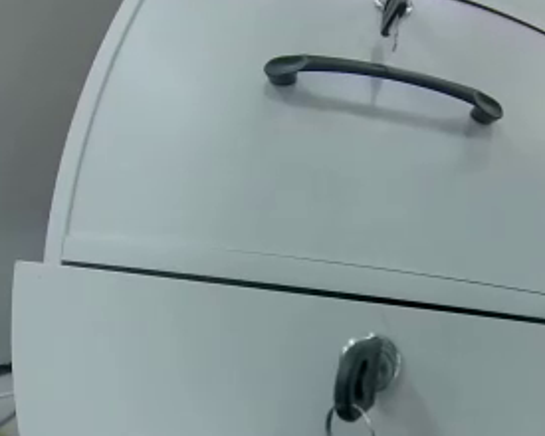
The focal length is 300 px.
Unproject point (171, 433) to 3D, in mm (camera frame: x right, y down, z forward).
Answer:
(-52, 95, 117)

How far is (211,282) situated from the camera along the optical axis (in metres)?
0.131

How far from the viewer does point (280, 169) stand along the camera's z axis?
5.51 inches

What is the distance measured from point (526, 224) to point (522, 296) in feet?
0.120

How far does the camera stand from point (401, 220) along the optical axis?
0.126 meters

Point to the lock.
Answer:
[367,373]

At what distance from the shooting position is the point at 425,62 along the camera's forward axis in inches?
5.74

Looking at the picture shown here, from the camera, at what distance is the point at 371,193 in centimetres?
13.1

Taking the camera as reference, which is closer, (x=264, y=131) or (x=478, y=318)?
(x=478, y=318)

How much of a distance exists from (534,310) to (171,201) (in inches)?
7.15

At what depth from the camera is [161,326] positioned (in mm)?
130

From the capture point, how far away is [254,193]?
139mm

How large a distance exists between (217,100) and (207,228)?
0.065 metres

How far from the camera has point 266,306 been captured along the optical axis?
0.408ft

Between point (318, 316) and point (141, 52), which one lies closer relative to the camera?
point (318, 316)

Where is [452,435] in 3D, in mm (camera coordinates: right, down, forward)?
(79, 96, 95)

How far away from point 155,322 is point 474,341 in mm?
146
